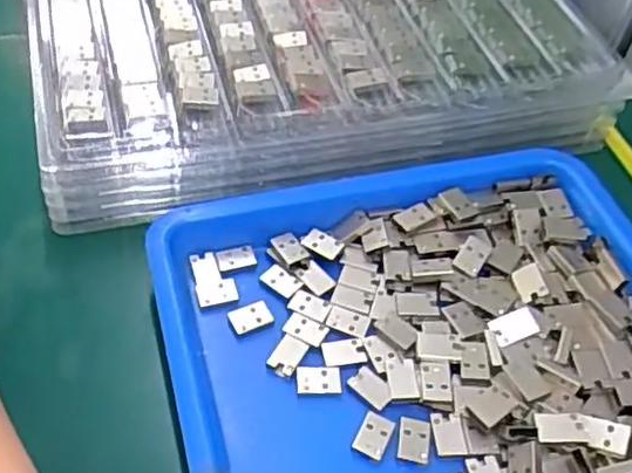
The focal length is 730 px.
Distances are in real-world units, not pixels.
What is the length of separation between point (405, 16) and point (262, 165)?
12.8 centimetres

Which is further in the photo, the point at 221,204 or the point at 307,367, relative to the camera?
the point at 221,204

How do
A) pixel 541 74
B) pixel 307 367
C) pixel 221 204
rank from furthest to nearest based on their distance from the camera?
pixel 541 74
pixel 221 204
pixel 307 367

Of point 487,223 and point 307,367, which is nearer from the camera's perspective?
point 307,367

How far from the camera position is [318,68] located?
0.379 metres

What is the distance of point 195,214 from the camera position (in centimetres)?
33.4

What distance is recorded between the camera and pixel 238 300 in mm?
325

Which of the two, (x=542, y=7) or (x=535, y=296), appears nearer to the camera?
(x=535, y=296)

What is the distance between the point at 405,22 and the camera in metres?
0.408

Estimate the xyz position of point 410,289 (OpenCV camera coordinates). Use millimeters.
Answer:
(42, 24, 333)

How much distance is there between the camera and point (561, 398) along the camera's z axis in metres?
0.298

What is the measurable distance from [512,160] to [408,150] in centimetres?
5.1

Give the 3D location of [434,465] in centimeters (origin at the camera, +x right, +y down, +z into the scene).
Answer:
(4.5, 8.8, 28.3)

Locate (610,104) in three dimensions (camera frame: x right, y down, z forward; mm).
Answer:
(148, -66, 395)

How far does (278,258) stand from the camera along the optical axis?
340mm

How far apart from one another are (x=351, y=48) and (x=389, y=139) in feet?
0.202

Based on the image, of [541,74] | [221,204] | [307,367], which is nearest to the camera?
[307,367]

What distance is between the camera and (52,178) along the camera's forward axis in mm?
323

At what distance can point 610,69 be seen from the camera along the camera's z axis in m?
0.389

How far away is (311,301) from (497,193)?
0.360 ft

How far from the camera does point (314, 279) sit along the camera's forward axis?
1.102 ft

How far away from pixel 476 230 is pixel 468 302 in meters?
0.042
